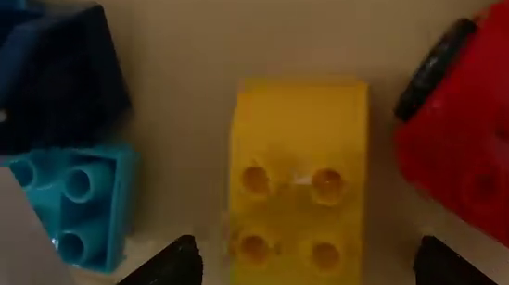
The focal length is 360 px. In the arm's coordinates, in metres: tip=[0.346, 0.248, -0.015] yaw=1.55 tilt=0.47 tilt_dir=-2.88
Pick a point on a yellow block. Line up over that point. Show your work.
Yellow block: at (299, 223)
Spot straight below the gripper: (306, 256)
Error right in the picture ≈ 0.000 m
Error up in the picture ≈ 0.012 m
Picture right, in the arm's axes = (cos(yaw), sin(yaw)) = (cos(1.55), sin(1.55)) = (0.021, 1.000)
Picture up, in the arm's axes = (-sin(yaw), cos(yaw)) = (-1.000, 0.021)
Move = error right × picture right + error up × picture up = 0.000 × (0.021, 1.000) + 0.012 × (-1.000, 0.021) = (-0.012, 0.000) m
Target = tip + move = (0.346, 0.248) + (-0.012, 0.000) = (0.334, 0.248) m
Distance to move = √((-0.012)² + 0.000²) = 0.012 m
Lined up already (within 0.02 m)? 0.012 < 0.02, so yes
